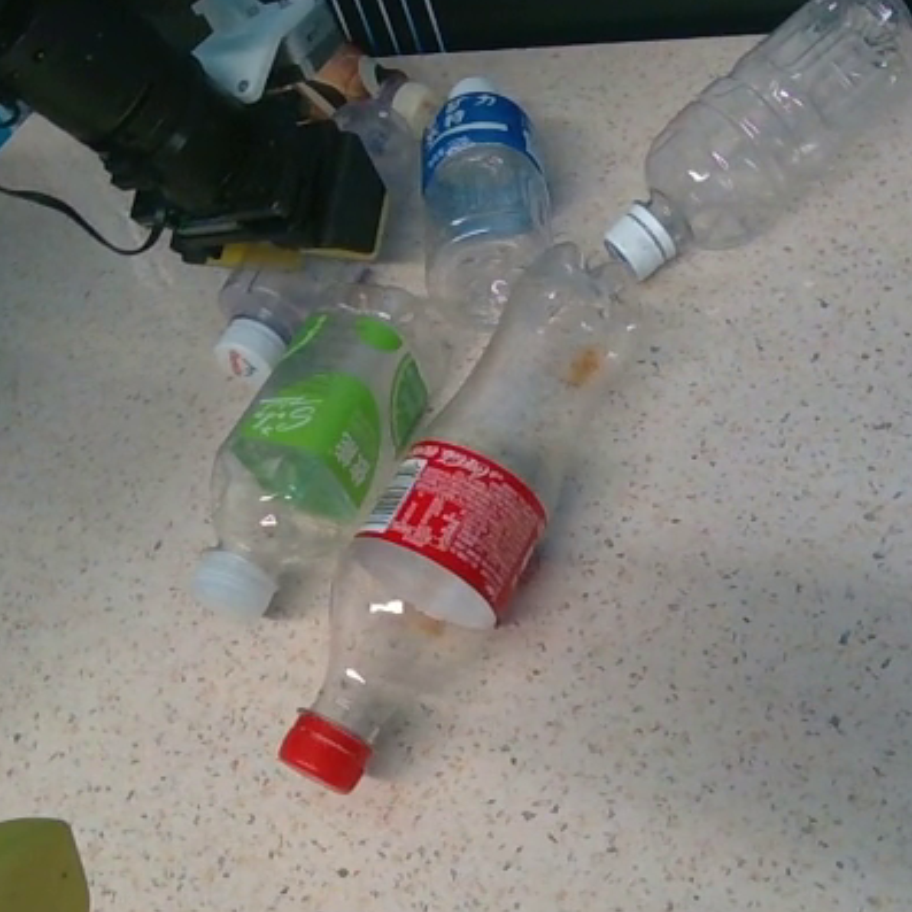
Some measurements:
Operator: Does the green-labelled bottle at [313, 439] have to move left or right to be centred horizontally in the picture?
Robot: right
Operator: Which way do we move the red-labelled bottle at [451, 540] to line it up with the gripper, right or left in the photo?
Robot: right
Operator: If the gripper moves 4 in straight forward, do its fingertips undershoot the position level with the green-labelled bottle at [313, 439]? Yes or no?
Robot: yes
